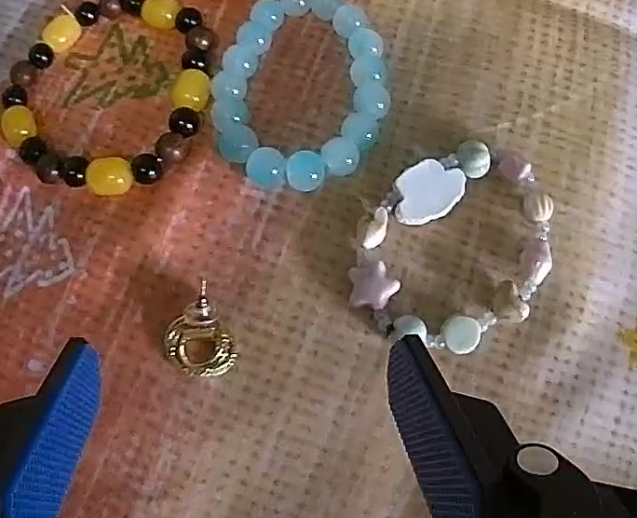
1. Is it the spot at pixel (364, 500) or the spot at pixel (40, 403) that's closer to the camera?
the spot at pixel (40, 403)
2. How far does the spot at pixel (364, 500) sit from the spot at pixel (587, 8), in cm?
approx. 18.2cm
3. Which is the closer of the two, the spot at pixel (93, 290) or the spot at pixel (68, 415)?
the spot at pixel (68, 415)
4. I'd like the distance from the camera to the spot at pixel (587, 8). Measure in cm.
approx. 18.2cm
5. Estimate depth: the spot at pixel (47, 163). Measure in cm.
approx. 16.3cm
